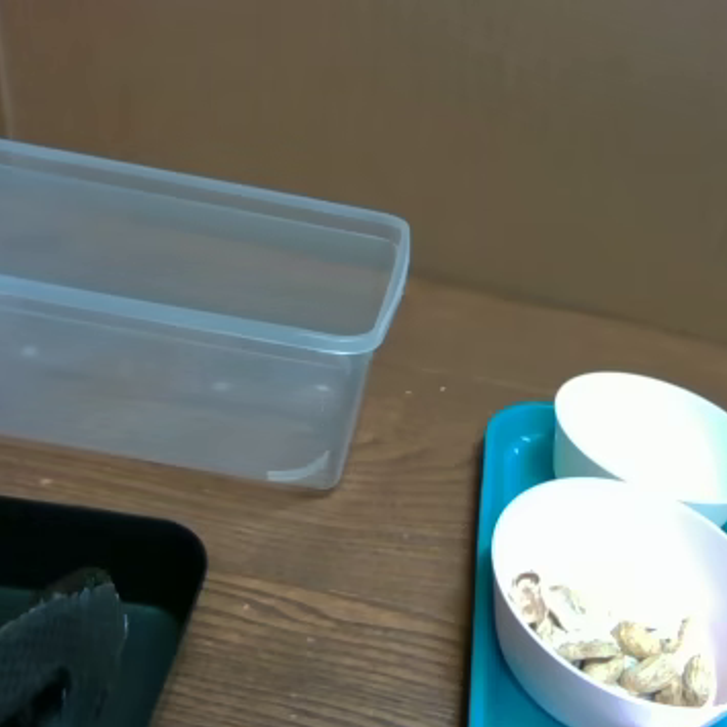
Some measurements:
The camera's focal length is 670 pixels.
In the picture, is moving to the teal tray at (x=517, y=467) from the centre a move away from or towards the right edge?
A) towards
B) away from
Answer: A)
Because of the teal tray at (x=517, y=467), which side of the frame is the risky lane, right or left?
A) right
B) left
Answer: A)
